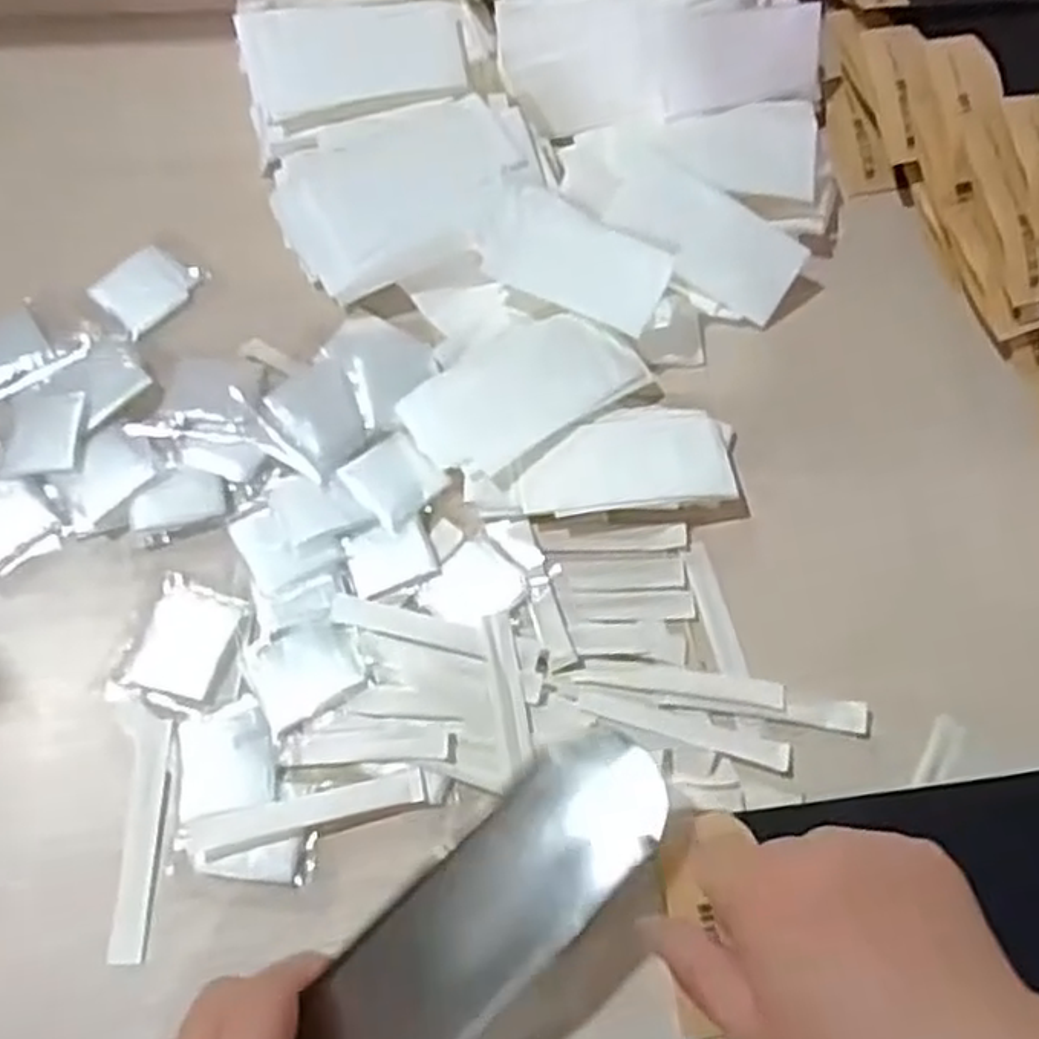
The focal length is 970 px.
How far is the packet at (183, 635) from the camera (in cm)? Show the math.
Edge pixels: (208, 586), (157, 706)
Actual span ~ 5.5 cm
Span in the image = sqrt((208 - 157)**2 + (706 - 586)**2) = 130 px
Distance = focal length * actual span / span in the image = 970 * 5.5 / 130 = 41.0 cm
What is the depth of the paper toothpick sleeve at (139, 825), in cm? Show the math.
Edge pixels: (142, 698), (139, 964)
Actual span ~ 10.6 cm
Span in the image = sqrt((142 - 139)**2 + (964 - 698)**2) = 266 px
Distance = focal length * actual span / span in the image = 970 * 10.6 / 266 = 38.7 cm
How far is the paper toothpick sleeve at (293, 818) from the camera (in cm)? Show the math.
Edge pixels: (183, 845), (428, 784)
Actual span ~ 10.2 cm
Span in the image = sqrt((428 - 183)**2 + (845 - 784)**2) = 252 px
Distance = focal length * actual span / span in the image = 970 * 10.2 / 252 = 39.3 cm
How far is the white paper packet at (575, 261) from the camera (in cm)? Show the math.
Edge pixels: (492, 220), (660, 305)
Actual span ~ 9.1 cm
Span in the image = sqrt((660 - 492)**2 + (305 - 220)**2) = 188 px
Distance = focal length * actual span / span in the image = 970 * 9.1 / 188 = 47.0 cm
